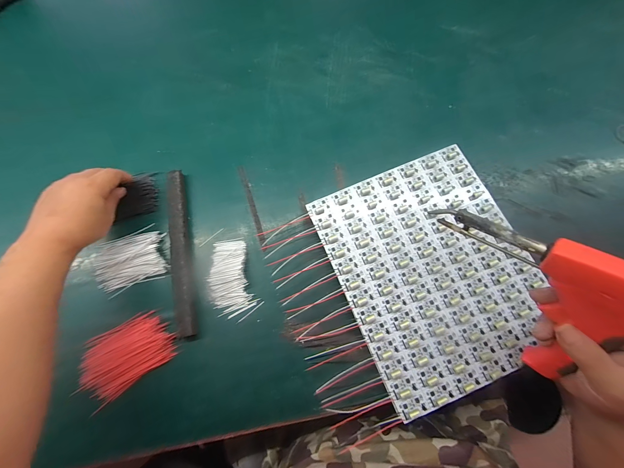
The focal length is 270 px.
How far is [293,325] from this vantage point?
1.166ft

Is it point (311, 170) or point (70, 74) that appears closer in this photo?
point (311, 170)

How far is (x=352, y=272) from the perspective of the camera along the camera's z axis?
1.161ft

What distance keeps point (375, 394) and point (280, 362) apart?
123mm

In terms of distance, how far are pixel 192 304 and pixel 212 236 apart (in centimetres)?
9.7

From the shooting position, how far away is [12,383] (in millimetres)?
235

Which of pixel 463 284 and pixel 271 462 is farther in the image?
pixel 271 462

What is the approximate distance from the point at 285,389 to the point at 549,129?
1.784 ft

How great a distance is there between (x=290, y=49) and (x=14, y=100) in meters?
0.515

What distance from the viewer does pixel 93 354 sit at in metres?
0.342

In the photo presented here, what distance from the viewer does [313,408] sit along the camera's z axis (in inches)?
12.84

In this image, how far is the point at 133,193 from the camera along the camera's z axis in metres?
0.398

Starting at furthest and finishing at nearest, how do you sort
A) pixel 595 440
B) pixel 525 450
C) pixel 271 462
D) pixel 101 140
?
1. pixel 525 450
2. pixel 101 140
3. pixel 271 462
4. pixel 595 440

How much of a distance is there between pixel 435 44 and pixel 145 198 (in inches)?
22.08

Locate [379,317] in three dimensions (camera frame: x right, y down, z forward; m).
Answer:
(0.085, 0.106, 0.339)

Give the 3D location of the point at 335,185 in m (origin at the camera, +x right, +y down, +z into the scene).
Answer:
(0.036, -0.074, 0.410)

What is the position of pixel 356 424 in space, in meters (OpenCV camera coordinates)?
(0.060, 0.256, 0.362)

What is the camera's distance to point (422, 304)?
340 millimetres

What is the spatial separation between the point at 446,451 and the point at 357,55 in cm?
58.8

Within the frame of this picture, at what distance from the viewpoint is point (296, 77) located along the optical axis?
466 millimetres

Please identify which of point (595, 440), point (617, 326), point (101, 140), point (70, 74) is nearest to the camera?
point (617, 326)

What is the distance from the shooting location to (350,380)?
0.336 m

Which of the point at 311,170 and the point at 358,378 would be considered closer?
the point at 358,378
